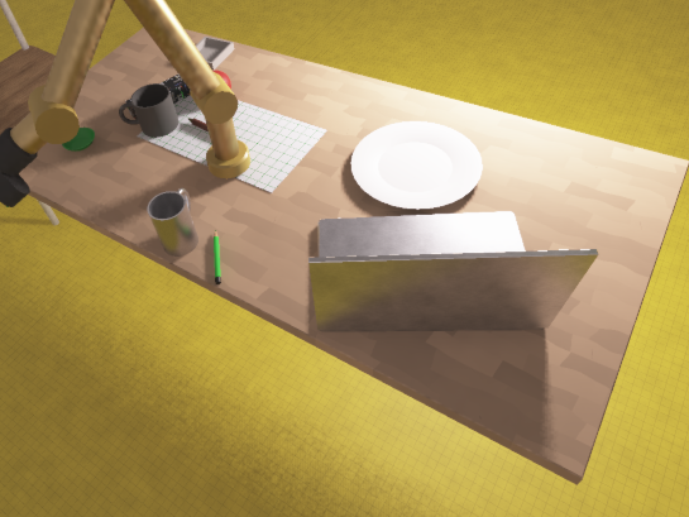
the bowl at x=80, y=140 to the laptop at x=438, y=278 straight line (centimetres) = 87.9
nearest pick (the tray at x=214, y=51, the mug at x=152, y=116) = mug
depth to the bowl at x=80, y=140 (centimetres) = 117.5
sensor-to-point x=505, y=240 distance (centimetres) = 97.0
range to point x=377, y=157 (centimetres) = 110.9
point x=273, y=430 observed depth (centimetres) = 158.1
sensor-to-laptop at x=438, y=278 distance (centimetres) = 74.0
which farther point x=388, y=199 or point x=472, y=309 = point x=388, y=199
